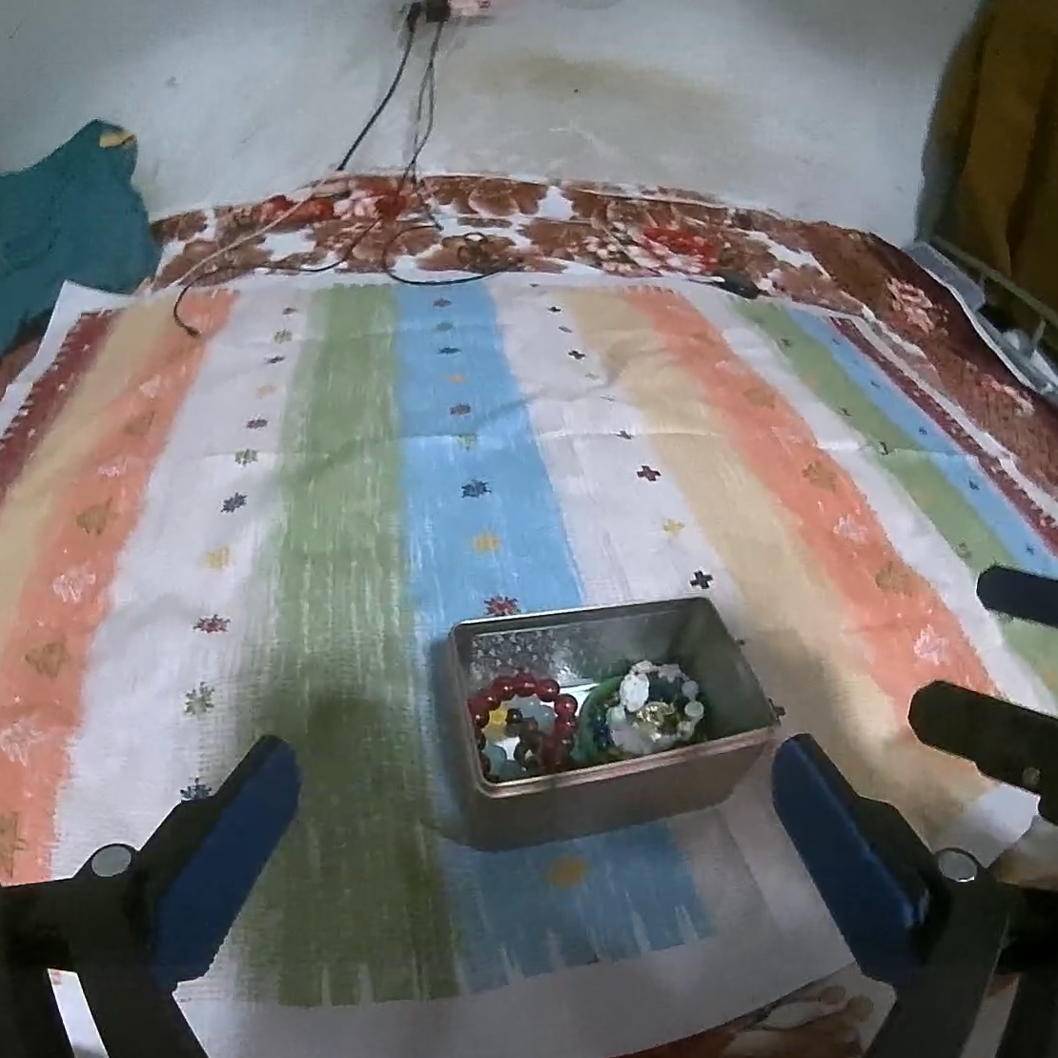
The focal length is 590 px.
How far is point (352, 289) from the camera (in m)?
0.683
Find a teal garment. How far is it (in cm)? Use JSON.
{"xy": [92, 241], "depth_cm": 60.5}
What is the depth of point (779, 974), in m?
0.206
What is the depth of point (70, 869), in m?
0.204
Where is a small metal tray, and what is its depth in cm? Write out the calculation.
Position in the image: (574, 645)
Edges: (596, 608), (625, 826)
Size in the image = sqrt((625 - 596)^2 + (826 - 608)^2) = 220 px
Real size ≈ 11.1 cm
Depth = focal length * real size / size in the image = 590 * 11.1 / 220 = 29.8 cm
